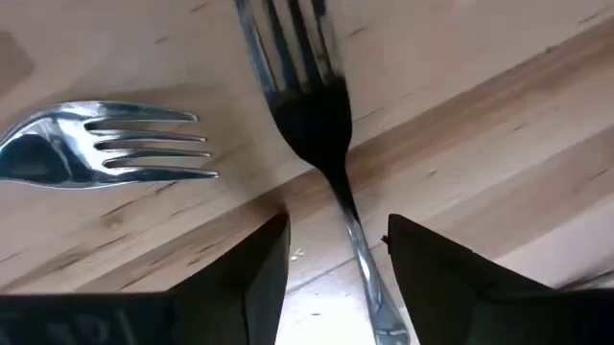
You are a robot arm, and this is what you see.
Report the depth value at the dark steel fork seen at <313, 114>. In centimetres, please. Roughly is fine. 9
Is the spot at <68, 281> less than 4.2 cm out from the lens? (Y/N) N
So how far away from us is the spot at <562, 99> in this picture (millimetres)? 111
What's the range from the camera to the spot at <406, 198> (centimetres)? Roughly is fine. 11
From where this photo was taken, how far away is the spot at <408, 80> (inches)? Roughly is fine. 4
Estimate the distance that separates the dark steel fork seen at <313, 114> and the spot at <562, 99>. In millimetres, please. 92
